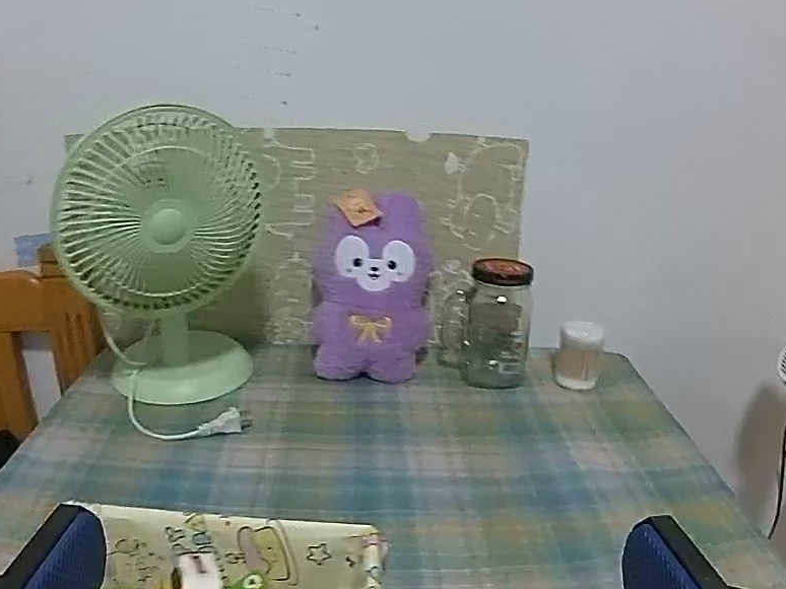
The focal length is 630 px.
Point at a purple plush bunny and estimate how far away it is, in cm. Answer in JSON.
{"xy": [373, 270], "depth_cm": 70.7}
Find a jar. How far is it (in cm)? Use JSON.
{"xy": [497, 307], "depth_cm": 69.4}
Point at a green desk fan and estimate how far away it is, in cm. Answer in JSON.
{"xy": [158, 197], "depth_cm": 55.2}
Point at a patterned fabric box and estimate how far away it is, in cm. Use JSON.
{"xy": [322, 564], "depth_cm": 34.6}
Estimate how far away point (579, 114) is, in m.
0.718
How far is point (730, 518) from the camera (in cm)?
48.0
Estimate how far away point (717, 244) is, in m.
0.777
